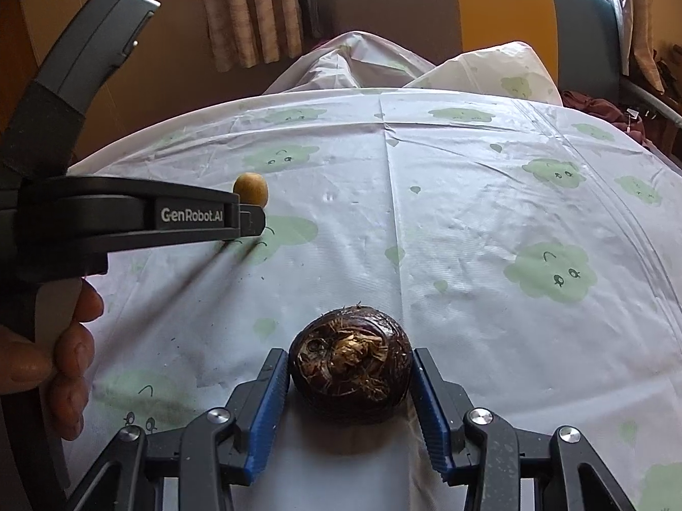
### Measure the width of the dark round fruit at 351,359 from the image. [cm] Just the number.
4.4

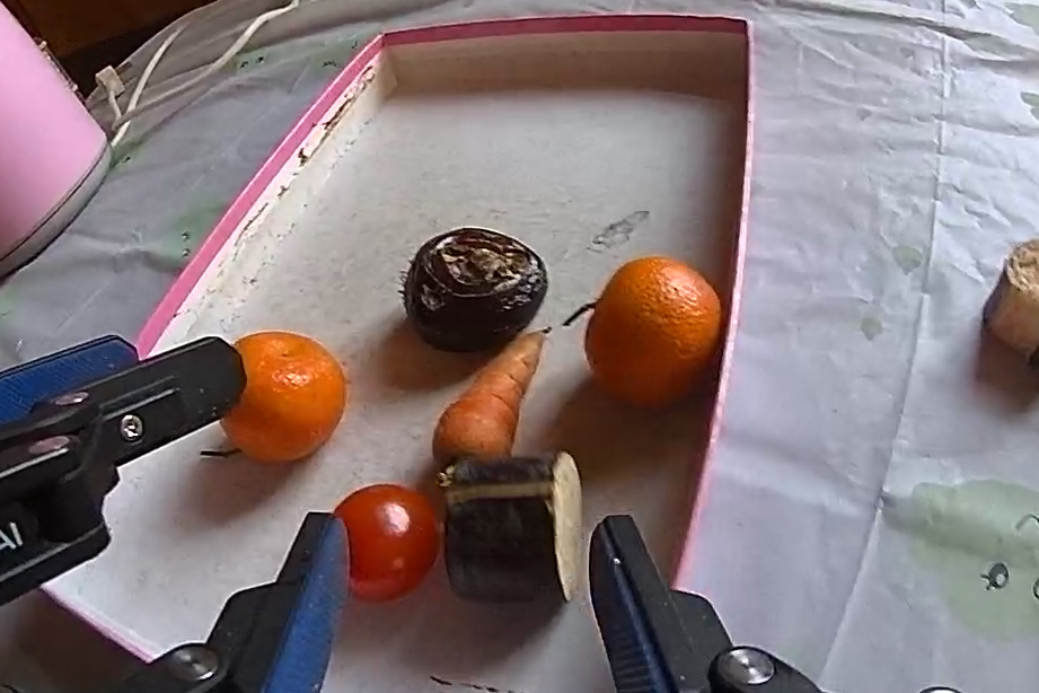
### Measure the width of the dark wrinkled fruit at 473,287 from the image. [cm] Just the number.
4.3

